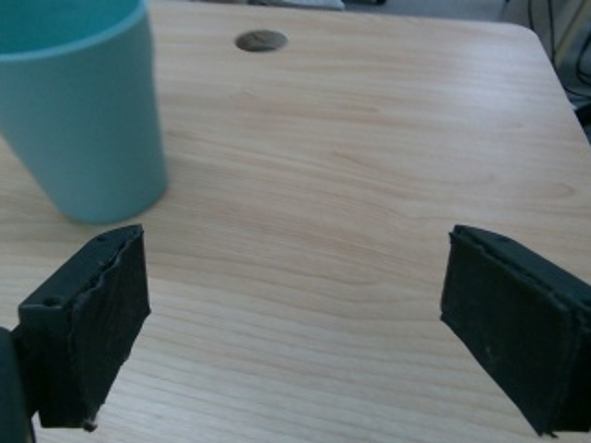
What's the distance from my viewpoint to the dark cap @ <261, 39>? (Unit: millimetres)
About 377 mm
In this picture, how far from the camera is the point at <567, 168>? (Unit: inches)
About 10.2 in
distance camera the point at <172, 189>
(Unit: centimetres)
About 23.7 cm
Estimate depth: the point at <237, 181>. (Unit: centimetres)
About 24.2 cm
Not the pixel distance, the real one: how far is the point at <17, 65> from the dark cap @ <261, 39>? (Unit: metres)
About 0.272 m
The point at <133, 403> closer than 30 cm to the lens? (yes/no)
Yes
